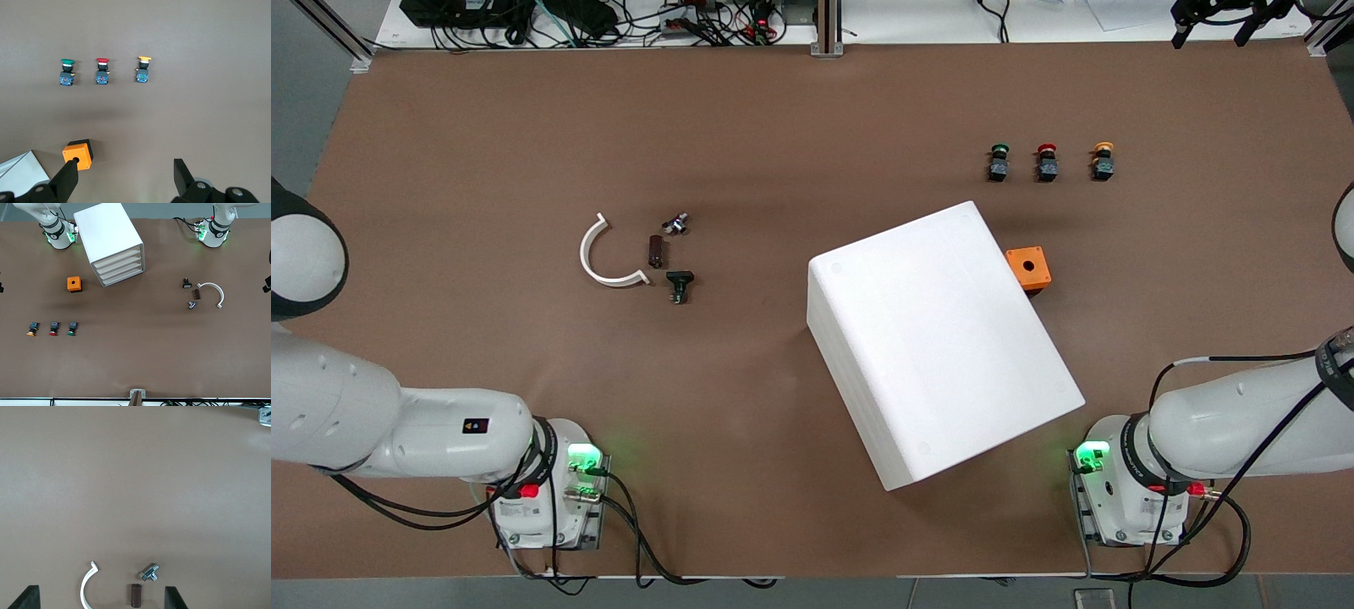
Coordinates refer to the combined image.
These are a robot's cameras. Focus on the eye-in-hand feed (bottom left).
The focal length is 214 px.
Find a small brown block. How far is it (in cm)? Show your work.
Pixel: (136, 595)
Opposite edges: (136, 584), (136, 608)
Size in the image = 608 - 584 = 24 px
Actual size ≈ 6.7 cm
Depth = focal length * actual size / size in the image = 214 * 6.7 / 24 = 59.7 cm
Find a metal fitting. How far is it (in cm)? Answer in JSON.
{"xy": [149, 572], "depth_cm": 60.5}
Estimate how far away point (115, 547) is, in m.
0.61
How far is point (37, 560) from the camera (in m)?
0.59
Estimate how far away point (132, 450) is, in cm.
60.3
